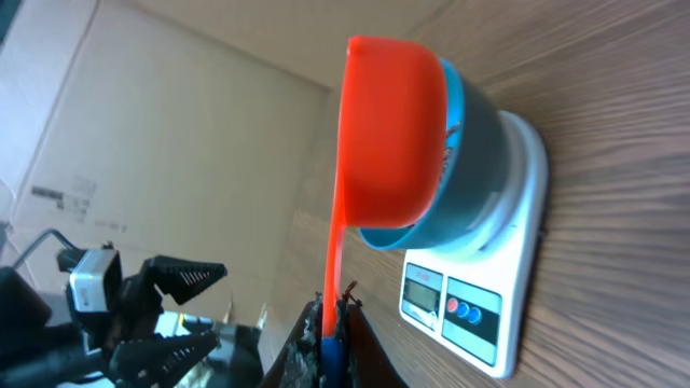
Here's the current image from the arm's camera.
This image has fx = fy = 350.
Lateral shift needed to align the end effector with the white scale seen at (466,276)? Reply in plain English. To line the gripper up with the white scale seen at (466,276), it needs to move 10.5 centimeters right.
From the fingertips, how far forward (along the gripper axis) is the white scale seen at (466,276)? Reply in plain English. In the gripper's forward direction, the gap from the tips to the white scale seen at (466,276) measures 17.2 centimeters.
